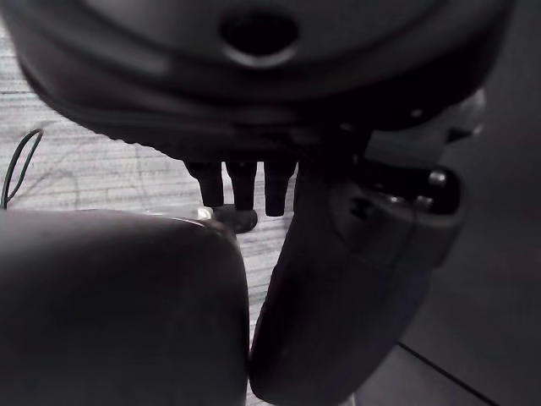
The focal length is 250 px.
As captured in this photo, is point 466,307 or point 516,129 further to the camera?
point 466,307

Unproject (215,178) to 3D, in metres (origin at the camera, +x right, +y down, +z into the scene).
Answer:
(-0.036, -0.022, 0.165)

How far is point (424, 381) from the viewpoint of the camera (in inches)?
9.07

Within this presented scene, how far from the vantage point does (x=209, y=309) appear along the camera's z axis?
6.3cm

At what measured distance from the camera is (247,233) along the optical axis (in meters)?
0.605

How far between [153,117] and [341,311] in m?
0.069

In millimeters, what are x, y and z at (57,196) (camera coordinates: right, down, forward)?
(-446, -33, 530)

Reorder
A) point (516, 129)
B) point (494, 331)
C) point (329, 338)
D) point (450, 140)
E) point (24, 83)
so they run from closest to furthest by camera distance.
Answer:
point (450, 140) < point (329, 338) < point (516, 129) < point (494, 331) < point (24, 83)

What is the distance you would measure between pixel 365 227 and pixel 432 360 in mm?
233

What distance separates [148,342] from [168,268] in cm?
2.5

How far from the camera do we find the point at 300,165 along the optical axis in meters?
0.072

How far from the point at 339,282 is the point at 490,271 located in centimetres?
15.0

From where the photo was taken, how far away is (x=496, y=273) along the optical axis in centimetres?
15.6

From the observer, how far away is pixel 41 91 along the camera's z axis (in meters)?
0.065

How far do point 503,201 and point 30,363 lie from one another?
210mm

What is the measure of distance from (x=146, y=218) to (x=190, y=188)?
0.549 metres

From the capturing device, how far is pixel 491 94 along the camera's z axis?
0.470 feet

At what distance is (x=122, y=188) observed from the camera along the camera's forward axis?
557 millimetres

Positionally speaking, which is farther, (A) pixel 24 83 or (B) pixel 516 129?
(A) pixel 24 83

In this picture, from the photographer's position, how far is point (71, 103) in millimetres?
62

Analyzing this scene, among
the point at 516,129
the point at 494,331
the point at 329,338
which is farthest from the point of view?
the point at 494,331

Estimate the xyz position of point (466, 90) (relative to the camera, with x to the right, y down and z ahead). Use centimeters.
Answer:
(3.8, -2.4, 5.0)
